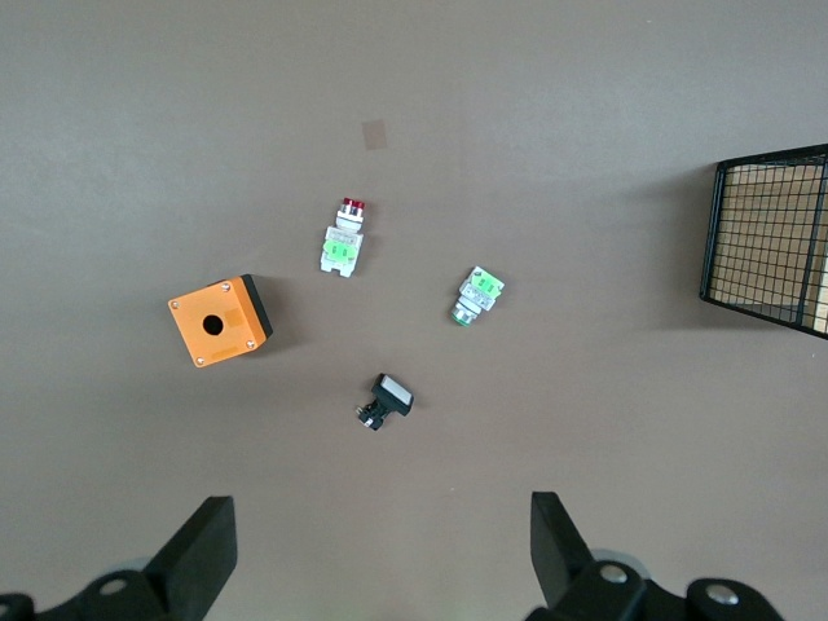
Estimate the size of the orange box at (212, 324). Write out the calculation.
True size ~ 8.8 cm
Endpoints: (183, 336), (262, 305)
Apparent size = sqrt((262 - 183)**2 + (336 - 305)**2) = 85 px
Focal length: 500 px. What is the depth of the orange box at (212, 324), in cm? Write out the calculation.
Depth = focal length * true size / apparent size = 500 * 8.8 / 85 = 51.8 cm
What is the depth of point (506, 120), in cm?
53.9
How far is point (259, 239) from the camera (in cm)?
56.3
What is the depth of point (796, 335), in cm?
59.2
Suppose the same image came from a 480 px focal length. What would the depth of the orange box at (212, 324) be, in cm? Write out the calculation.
Depth = focal length * true size / apparent size = 480 * 8.8 / 85 = 49.7 cm
